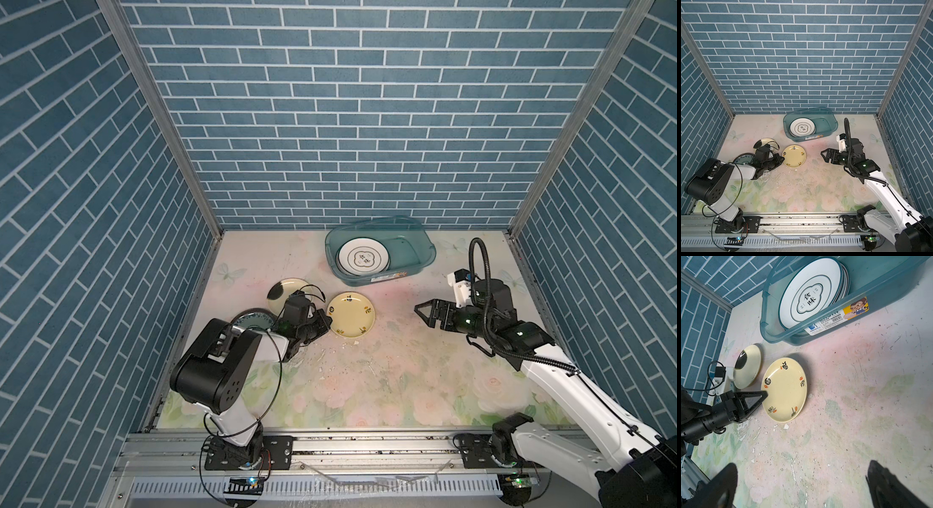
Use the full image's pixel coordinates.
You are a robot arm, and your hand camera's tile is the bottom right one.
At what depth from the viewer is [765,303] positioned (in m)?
0.397

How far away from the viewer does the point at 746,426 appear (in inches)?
16.94

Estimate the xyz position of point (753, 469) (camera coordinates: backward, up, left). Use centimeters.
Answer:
(-36.7, -22.1, 14.4)

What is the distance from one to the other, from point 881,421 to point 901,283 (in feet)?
0.689

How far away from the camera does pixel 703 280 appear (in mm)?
631

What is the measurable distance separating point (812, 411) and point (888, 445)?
0.148 metres

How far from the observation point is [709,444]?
1.732 ft

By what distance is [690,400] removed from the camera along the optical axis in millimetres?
276

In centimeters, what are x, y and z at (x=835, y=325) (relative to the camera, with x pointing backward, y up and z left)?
(-31.0, 11.3, -6.0)

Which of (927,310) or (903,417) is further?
(927,310)

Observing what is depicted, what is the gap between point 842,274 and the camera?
0.310 meters

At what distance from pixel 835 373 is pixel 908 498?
0.834ft

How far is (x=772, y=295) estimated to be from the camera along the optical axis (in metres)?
0.416

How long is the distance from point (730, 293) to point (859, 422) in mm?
784

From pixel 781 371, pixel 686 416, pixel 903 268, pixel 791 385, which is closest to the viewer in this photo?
pixel 903 268

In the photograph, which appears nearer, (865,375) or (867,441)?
(867,441)

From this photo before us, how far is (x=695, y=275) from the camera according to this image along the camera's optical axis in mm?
608
